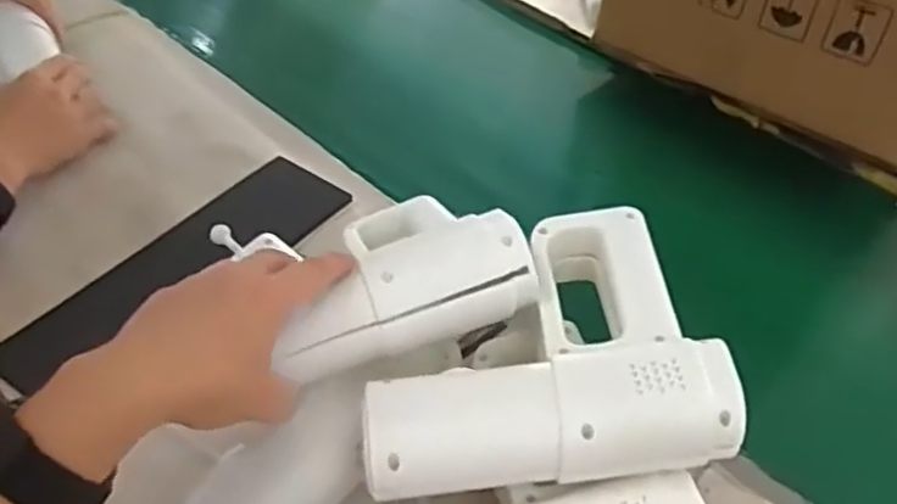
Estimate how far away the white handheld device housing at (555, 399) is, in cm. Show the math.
Opposite edges: (365, 387), (742, 387)
Physical size ≈ 23.2 cm
Size in the image = 742 - 365 = 377 px
Focal length ≈ 770 px
Distance from the camera = focal length × physical size / size in the image = 770 × 23.2 / 377 = 47.4 cm
